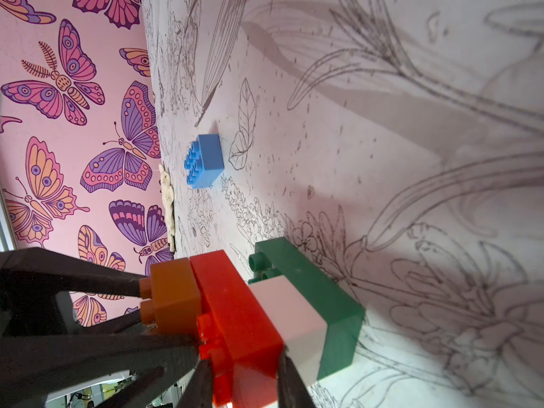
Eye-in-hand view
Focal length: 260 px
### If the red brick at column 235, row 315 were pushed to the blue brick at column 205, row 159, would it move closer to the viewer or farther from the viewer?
farther

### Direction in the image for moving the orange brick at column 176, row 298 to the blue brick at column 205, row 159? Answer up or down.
up

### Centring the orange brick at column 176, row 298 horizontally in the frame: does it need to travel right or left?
right

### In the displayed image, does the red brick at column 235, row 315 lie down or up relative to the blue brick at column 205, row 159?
down

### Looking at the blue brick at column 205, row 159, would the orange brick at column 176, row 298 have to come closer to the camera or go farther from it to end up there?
farther

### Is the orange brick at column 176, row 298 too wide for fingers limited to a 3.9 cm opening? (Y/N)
N

